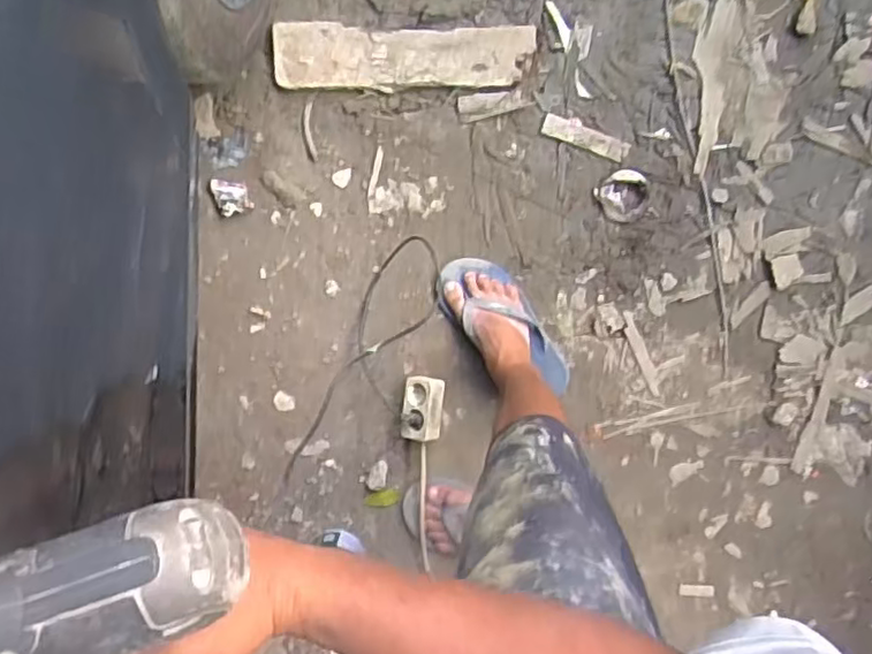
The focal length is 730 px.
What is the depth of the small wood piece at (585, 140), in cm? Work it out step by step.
Opposite edges: (543, 120), (628, 153)
True span ≈ 15.4 cm
Span in the image = sqrt((628 - 543)^2 + (153 - 120)^2) = 91 px
Depth = focal length * true span / span in the image = 730 * 15.4 / 91 = 123.5 cm
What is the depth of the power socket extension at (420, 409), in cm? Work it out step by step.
Opposite edges: (424, 376), (418, 442)
True span ≈ 11.3 cm
Span in the image = sqrt((424 - 418)^2 + (442 - 376)^2) = 66 px
Depth = focal length * true span / span in the image = 730 * 11.3 / 66 = 125.0 cm
